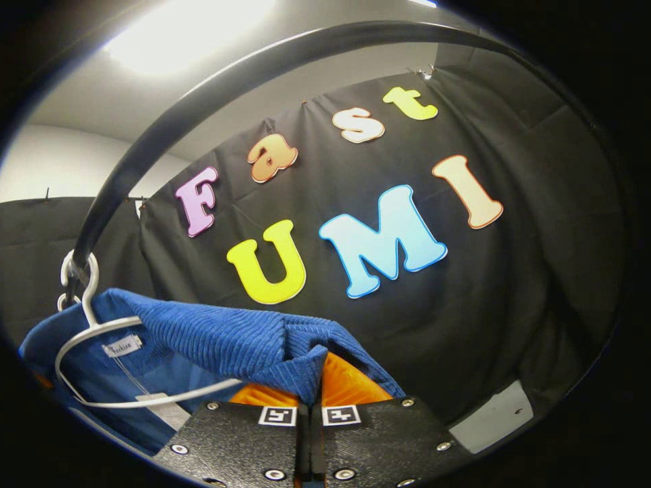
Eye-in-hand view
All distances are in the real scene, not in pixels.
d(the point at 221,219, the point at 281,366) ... 0.834 m
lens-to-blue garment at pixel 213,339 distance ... 0.099 m
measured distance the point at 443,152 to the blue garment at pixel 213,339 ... 0.900 m
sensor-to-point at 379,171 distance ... 0.713 m
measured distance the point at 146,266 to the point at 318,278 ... 0.837 m
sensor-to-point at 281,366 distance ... 0.092 m
